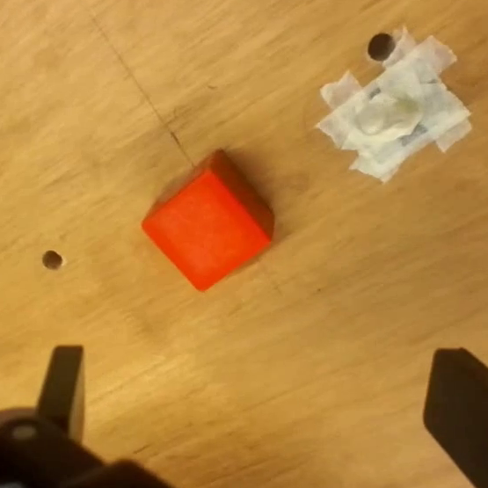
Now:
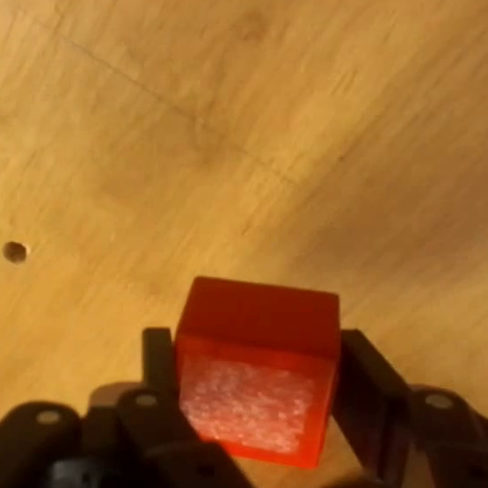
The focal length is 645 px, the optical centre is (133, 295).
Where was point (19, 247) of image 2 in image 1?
[58, 258]
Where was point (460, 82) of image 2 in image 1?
[413, 273]
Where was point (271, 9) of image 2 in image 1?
[317, 177]
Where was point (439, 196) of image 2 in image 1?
[371, 340]
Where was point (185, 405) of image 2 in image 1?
moved
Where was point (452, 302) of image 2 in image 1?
[350, 414]
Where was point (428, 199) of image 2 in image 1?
[363, 339]
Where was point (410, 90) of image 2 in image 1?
[381, 265]
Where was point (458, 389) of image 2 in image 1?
[329, 478]
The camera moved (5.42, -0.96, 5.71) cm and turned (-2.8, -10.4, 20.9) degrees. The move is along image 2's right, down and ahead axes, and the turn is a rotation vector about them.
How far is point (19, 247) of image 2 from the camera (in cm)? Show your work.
In image 1: (58, 258)
Lens distortion: small
With the camera's turn undone = (58, 258) rotated by (2.8, 10.4, -20.9) degrees = (159, 235)
Disparity in x = 159 - 19 = 140 px
Pixels from centre = 159 - 133 = 26 px
Depth = (focal length * move right - pixels from centre * move ahead) / disparity = (645 * 5.42 - 26 * 5.71) / 140 = (3495.9 - 148.46) / 140 = 3347.44 / 140 = 23.9 cm
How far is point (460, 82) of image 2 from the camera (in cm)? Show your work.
In image 1: (413, 273)
Lens distortion: small
With the camera's turn undone = (413, 273) rotated by (2.8, 10.4, -20.9) degrees = (529, 106)
Disparity in x = 529 - 460 = 69 px
Pixels from centre = 529 - 133 = 396 px
Depth = (focal length * move right - pixels from centre * move ahead) / disparity = (645 * 5.42 - 396 * 5.71) / 69 = (3495.9 - 2261.16) / 69 = 1234.74 / 69 = 17.9 cm
